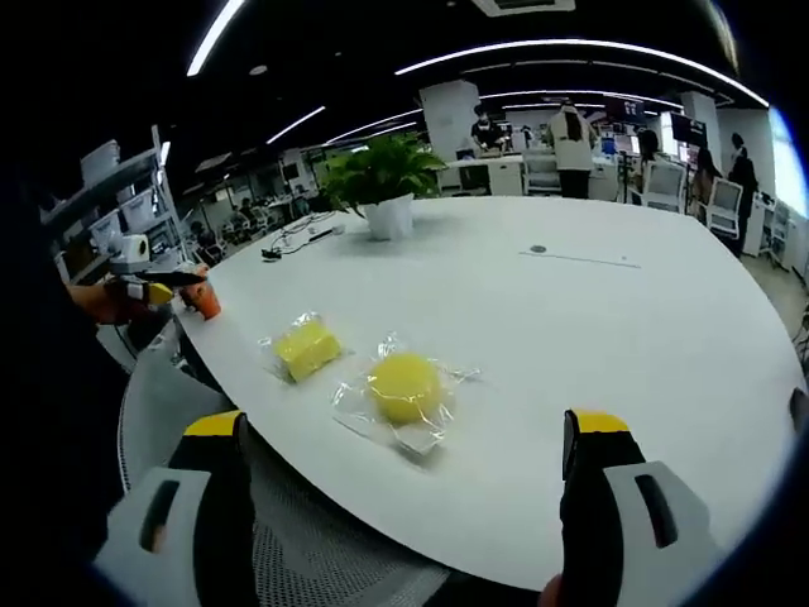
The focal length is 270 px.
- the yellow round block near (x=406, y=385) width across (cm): 8
